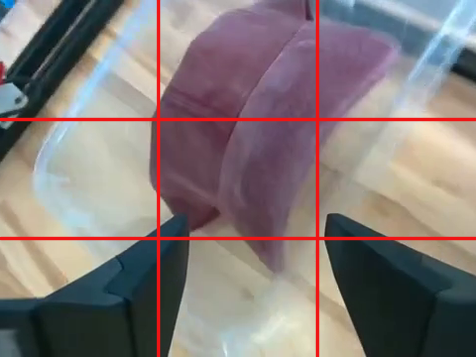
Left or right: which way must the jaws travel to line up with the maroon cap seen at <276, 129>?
Right.
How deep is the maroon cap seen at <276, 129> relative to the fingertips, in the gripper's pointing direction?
6.8 cm.
